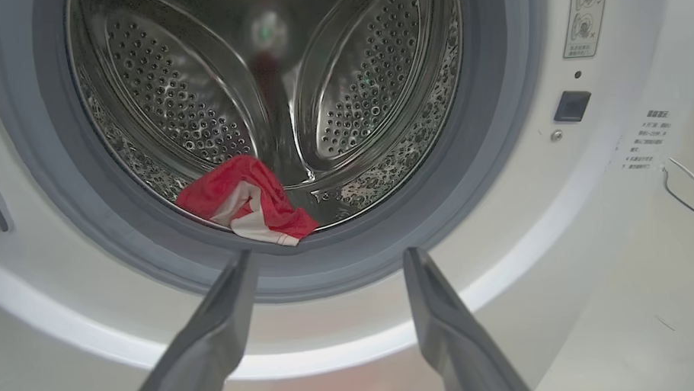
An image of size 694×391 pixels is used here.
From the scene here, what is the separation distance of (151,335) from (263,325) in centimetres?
8.5

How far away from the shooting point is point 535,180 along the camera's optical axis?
0.273 m

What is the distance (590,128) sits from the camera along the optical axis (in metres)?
0.256

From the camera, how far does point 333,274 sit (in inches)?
11.05

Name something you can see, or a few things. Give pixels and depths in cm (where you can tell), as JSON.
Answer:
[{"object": "grey gasket", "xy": [324, 271], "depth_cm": 28.0}, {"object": "drum", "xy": [263, 80]}]

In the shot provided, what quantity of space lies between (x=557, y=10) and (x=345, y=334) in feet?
0.898

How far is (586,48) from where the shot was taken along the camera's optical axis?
22.7cm

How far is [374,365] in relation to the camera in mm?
324

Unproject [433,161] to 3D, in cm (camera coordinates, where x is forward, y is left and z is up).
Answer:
(28.4, -6.4, 2.4)

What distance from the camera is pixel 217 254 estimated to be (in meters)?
0.280

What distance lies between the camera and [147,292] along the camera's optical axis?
257 mm

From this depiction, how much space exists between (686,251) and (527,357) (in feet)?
2.690

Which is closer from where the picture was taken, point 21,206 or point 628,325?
point 21,206

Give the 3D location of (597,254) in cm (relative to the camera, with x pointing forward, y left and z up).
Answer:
(30.6, -19.9, -4.7)

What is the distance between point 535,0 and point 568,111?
7.9cm

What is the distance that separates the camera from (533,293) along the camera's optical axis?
1.034 feet

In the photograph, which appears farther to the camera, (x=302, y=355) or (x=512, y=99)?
(x=302, y=355)

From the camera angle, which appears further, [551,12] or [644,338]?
[644,338]
